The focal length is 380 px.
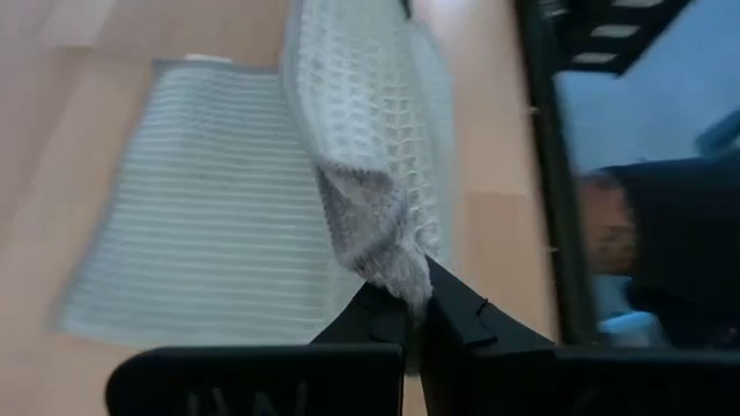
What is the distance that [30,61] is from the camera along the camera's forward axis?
271 mm

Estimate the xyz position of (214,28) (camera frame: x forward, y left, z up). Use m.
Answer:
(0.288, 0.123, 0.143)

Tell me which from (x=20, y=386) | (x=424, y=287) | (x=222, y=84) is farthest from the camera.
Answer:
(x=222, y=84)

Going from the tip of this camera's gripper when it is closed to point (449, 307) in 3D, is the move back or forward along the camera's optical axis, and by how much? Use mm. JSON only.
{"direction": "back", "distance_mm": 36}

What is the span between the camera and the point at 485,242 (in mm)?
235

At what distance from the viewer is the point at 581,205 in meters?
0.24

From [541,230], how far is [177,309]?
0.23 meters

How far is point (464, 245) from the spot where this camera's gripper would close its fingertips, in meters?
0.13

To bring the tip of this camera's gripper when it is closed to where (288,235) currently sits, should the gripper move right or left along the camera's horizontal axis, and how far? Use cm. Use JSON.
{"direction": "left", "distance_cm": 6.3}

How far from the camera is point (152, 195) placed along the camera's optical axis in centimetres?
23.7

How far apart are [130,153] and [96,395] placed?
14.7 cm

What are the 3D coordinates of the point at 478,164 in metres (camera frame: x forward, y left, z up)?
(0.254, -0.071, 0.032)

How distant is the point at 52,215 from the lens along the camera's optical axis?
9.08 inches

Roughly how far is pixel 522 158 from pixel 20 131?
0.34 metres

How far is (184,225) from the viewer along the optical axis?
0.758 ft

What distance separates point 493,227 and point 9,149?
321mm

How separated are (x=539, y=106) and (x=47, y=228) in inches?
13.15

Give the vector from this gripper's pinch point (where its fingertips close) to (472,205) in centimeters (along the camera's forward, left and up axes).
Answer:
(13.4, -5.4, 2.3)

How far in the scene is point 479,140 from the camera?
26.1 centimetres

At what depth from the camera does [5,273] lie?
0.22m

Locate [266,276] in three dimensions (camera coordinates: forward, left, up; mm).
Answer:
(222, 63, -39)

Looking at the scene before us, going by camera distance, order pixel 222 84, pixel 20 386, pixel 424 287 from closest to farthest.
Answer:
1. pixel 424 287
2. pixel 20 386
3. pixel 222 84

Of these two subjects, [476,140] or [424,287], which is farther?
[476,140]

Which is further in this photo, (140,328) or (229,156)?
(229,156)

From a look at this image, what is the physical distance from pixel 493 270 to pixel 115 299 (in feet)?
0.73

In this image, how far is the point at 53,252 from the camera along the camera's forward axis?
222 mm
